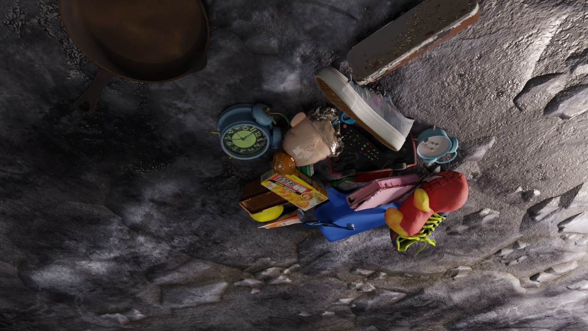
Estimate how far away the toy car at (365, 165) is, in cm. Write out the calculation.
Endpoints: (330, 171), (416, 149)
Real size ≈ 19.5 cm
Size in pixels = √((416 − 330)² + (171 − 149)²) = 89 px
Focal length ≈ 420 px
Depth = focal length × real size / size in pixels = 420 × 19.5 / 89 = 92.0 cm
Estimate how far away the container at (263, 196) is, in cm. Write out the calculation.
Endpoints: (253, 180), (283, 204)
Real size ≈ 9.7 cm
Size in pixels = √((283 − 253)² + (204 − 180)²) = 38 px
Depth = focal length × real size / size in pixels = 420 × 9.7 / 38 = 107.2 cm
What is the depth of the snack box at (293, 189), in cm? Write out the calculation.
Endpoints: (268, 170), (321, 203)
Real size ≈ 14.0 cm
Size in pixels = √((321 − 268)² + (203 − 170)²) = 62 px
Depth = focal length × real size / size in pixels = 420 × 14.0 / 62 = 94.8 cm
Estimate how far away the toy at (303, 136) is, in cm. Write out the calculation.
Endpoints: (272, 165), (341, 137)
Real size ≈ 15.3 cm
Size in pixels = √((341 − 272)² + (165 − 137)²) = 74 px
Depth = focal length × real size / size in pixels = 420 × 15.3 / 74 = 86.8 cm
